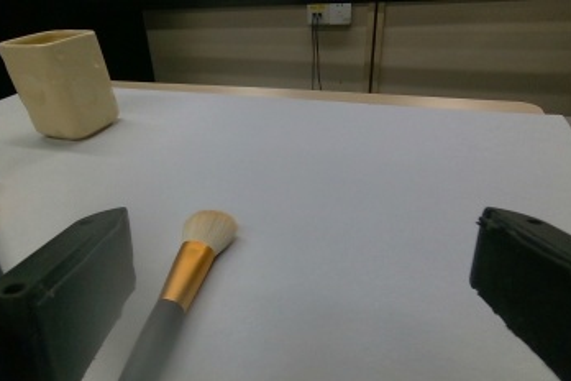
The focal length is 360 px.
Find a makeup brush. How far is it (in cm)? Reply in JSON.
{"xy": [209, 225], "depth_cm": 23.7}
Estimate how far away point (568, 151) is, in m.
0.32
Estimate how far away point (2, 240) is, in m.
0.27
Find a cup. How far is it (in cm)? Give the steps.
Location: (54, 59)
Edge pixels: (20, 98), (105, 68)
Apparent span = √((105 - 20)² + (98 - 68)²) = 90 px
Physical span ≈ 10.0 cm
Distance = focal length · physical span / apparent span = 360 · 10.0 / 90 = 40.0 cm
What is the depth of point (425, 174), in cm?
30.4
